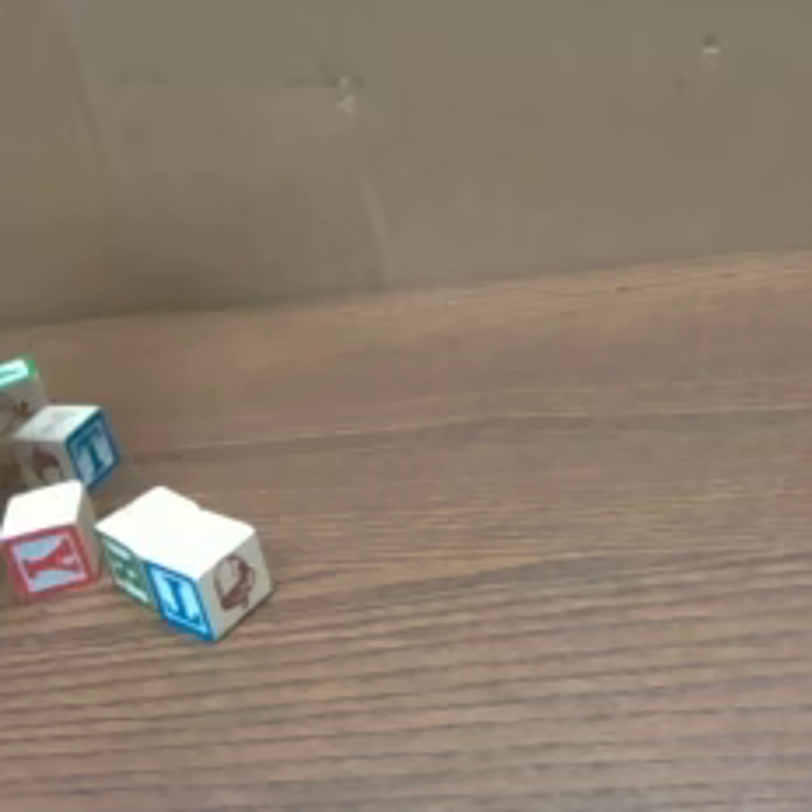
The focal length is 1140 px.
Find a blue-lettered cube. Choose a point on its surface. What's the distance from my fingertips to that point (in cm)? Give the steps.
Where the fingertips would meet: at (435, 738), depth ≈ 9.5 cm
Blue-lettered cube: at (64, 446), depth ≈ 49.7 cm
Forward = object depth - fingertip depth = 49.7 - 9.5 = 40.2 cm
Right of the fingertips ≈ -16.3 cm
Down from the fingertips ≈ 2.0 cm
Total distance = √(forward² + right² + down²) = √(40.2² + (-16.3)² + 2.0²) = 43.4 cm
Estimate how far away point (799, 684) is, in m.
0.333
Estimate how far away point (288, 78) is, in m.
0.612
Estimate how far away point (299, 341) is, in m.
0.618
